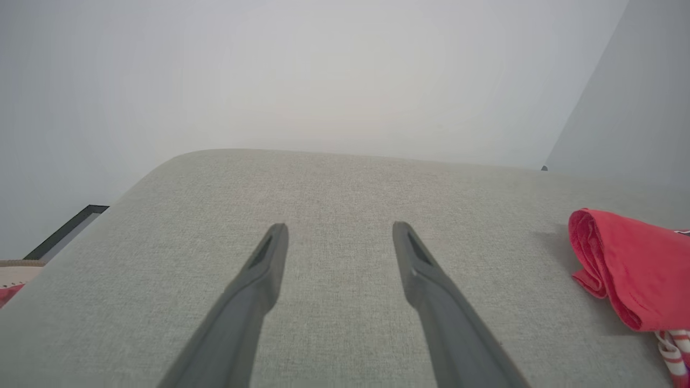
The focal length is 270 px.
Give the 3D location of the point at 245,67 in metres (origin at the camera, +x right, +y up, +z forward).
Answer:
(-0.234, 0.277, 0.617)

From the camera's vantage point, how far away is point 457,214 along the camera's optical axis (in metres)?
0.322

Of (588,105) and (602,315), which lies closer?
(602,315)

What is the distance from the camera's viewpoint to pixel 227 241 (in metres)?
0.274

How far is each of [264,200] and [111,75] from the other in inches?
25.35

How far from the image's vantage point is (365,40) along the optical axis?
57.9 centimetres

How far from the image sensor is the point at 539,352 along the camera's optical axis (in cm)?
19.5

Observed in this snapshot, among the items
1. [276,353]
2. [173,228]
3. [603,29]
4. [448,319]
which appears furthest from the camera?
[603,29]

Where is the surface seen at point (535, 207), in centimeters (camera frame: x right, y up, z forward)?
(25.3, -3.1, 34.4)

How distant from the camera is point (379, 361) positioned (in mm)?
186

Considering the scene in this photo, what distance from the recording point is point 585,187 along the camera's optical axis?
0.412m

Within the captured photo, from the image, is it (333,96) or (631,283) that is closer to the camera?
(631,283)

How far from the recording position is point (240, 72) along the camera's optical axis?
2.044 feet

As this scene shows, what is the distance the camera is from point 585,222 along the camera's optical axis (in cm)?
25.2

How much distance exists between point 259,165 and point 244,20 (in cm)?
36.5

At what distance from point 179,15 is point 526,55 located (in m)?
0.783

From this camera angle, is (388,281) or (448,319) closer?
(448,319)

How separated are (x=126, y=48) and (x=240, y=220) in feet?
2.030

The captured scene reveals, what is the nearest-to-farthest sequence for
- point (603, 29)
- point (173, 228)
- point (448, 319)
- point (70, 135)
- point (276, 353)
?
point (448, 319), point (276, 353), point (173, 228), point (603, 29), point (70, 135)

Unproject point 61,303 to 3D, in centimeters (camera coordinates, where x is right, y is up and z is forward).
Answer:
(-24.6, -10.4, 21.2)

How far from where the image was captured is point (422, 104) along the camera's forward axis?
64.8cm

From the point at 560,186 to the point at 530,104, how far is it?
13.12 inches

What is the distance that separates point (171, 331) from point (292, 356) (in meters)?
0.096
